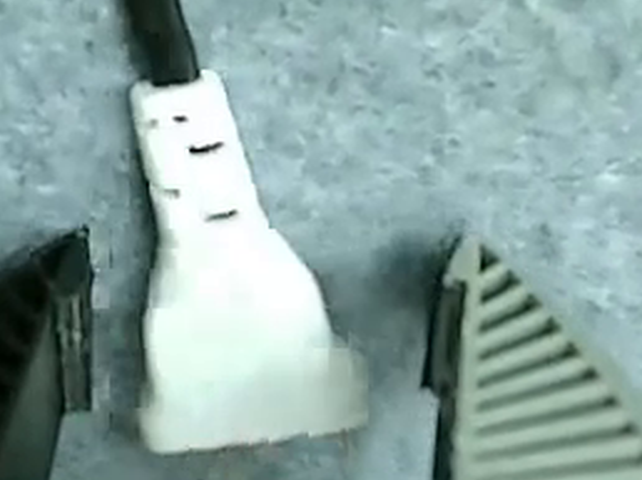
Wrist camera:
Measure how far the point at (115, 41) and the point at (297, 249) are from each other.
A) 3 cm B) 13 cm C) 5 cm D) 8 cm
A

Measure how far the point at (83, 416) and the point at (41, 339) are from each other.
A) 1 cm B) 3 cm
B

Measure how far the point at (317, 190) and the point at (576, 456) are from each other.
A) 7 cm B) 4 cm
B

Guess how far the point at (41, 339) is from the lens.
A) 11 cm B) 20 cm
A

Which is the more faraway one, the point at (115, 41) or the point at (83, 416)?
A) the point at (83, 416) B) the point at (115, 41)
A

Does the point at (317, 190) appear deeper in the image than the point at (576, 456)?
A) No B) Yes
B

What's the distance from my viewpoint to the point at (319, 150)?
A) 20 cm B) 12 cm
B

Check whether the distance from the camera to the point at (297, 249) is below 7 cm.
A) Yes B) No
B

